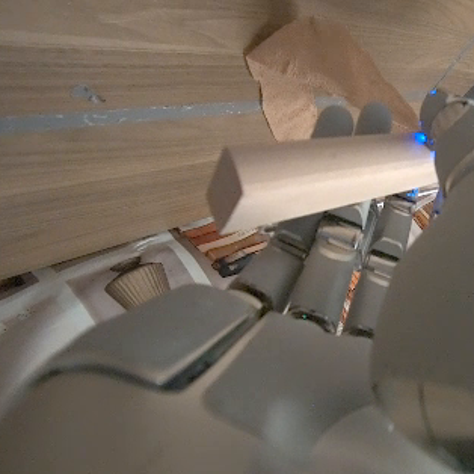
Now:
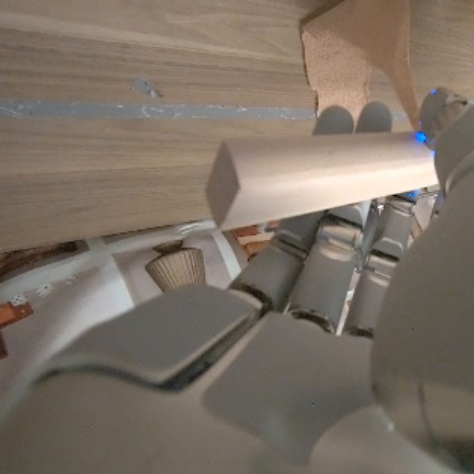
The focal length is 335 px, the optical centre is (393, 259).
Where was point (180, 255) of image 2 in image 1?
[140, 272]
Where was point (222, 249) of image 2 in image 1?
[184, 260]
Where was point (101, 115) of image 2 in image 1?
[41, 128]
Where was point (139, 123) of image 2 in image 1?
[82, 132]
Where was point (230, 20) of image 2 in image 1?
[166, 16]
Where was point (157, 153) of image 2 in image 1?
[104, 164]
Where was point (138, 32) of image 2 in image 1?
[73, 35]
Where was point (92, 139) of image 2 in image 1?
[33, 156]
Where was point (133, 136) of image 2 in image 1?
[77, 148]
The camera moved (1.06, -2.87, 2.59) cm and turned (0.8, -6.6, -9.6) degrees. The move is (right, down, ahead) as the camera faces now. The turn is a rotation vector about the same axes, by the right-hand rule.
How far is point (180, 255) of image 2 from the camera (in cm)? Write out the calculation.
In image 1: (140, 272)
Lens distortion: small
Without the rotation = (140, 272) rotated by (-0.8, 6.6, 9.6) degrees = (197, 239)
Disparity in x = 197 − 180 = 17 px
Pixels from centre = 197 − 393 = -196 px
Depth = (focal length × move right − pixels from centre × move ahead) ÷ disparity = (335 × 1.06 − (-196) × 2.59) ÷ 17 = (355.1 − (-507.64)) ÷ 17 = 862.74 ÷ 17 = 50.7 cm
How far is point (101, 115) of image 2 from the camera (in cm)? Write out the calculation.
In image 1: (41, 128)
Lens distortion: small, but non-square pixels can throw off triangulation
Depth by eye ≈ 29.2 cm
